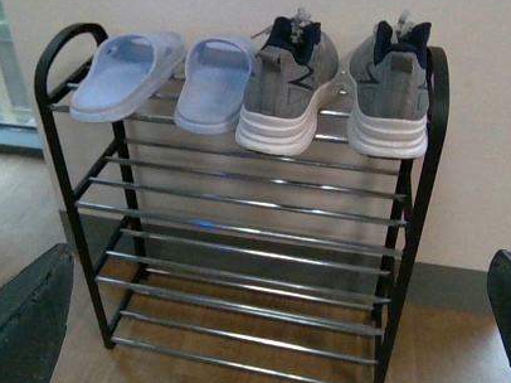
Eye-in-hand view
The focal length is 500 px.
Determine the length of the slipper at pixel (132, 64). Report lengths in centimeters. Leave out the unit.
15.1
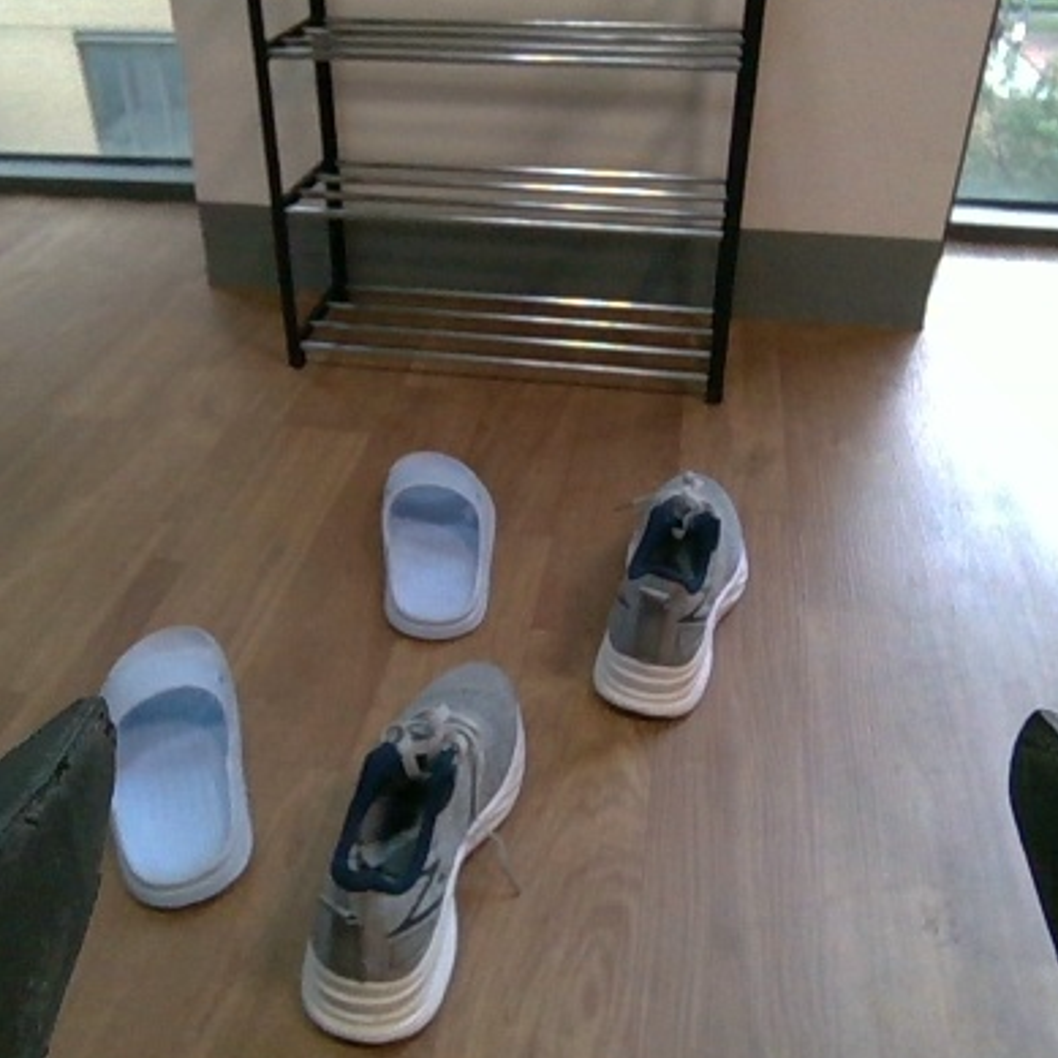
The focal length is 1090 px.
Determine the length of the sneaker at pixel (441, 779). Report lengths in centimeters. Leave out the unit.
26.7
